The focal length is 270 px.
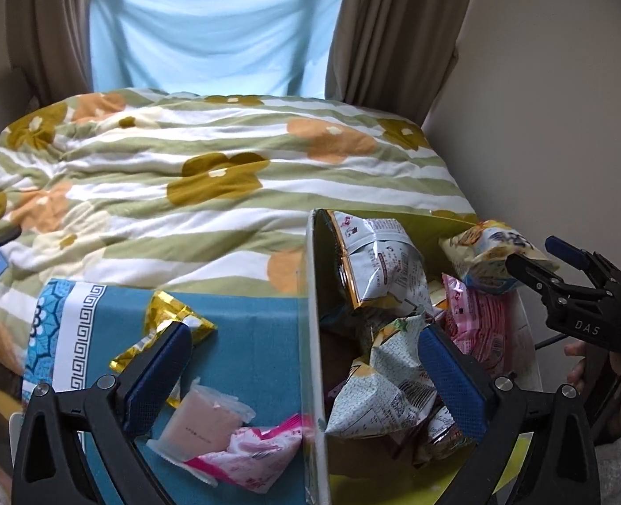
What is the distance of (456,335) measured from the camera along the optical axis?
24.5cm

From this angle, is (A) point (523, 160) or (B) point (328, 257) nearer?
(B) point (328, 257)

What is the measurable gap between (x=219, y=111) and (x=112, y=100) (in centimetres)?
53.0

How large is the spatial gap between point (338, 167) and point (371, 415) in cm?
77.5

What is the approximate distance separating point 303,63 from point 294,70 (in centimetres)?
5.7

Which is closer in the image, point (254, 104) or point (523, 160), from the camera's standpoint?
point (523, 160)

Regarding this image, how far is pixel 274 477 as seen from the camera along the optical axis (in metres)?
0.212

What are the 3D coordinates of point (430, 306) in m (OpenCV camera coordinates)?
(0.117, 0.052, 0.242)

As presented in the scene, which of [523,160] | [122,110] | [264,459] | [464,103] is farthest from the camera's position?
[464,103]

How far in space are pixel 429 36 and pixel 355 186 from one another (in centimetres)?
92.9

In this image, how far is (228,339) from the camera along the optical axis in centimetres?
31.9

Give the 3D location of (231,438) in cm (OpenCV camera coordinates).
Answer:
(-8.1, 19.2, 22.4)

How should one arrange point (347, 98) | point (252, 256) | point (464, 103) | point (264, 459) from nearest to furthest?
point (264, 459)
point (252, 256)
point (464, 103)
point (347, 98)

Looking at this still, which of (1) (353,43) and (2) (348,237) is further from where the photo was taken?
(1) (353,43)

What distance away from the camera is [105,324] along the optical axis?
28.8cm

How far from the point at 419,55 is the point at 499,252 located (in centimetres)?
125.9

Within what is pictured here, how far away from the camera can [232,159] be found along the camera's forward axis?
2.490ft

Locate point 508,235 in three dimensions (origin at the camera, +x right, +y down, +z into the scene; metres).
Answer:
(0.200, -0.017, 0.222)

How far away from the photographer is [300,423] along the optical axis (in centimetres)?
26.5

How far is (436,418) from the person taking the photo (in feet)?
0.676

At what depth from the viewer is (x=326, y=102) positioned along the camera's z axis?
3.608ft

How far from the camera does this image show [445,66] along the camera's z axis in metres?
0.962

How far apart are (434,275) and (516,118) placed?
80.4cm
